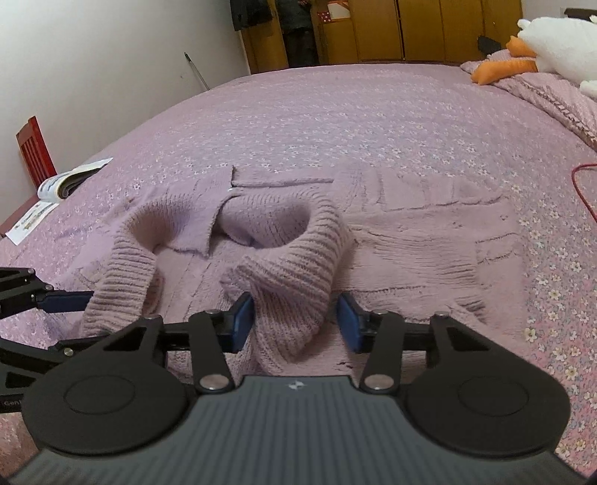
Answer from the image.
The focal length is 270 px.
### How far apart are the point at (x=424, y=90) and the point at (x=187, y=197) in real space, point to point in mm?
666 mm

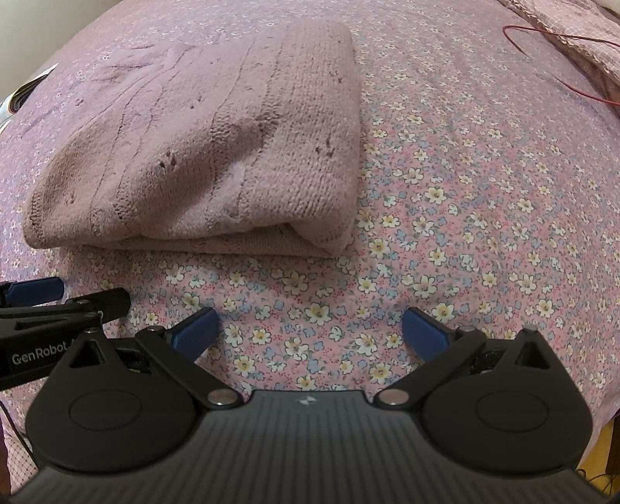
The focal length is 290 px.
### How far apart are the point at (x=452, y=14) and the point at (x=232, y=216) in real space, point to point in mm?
516 mm

